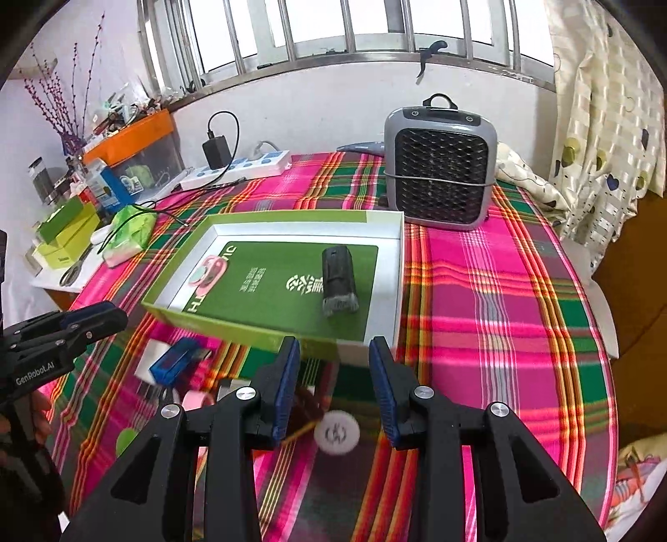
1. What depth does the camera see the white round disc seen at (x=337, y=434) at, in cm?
roughly 13 centimeters
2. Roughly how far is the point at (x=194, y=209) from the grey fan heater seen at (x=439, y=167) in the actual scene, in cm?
roughly 40 centimeters
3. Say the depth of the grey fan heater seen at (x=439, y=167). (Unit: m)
roughly 0.21 meters
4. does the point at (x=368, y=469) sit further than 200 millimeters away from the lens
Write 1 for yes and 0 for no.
0
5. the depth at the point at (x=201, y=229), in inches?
roughly 11 inches
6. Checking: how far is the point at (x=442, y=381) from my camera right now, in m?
roughly 0.16 meters
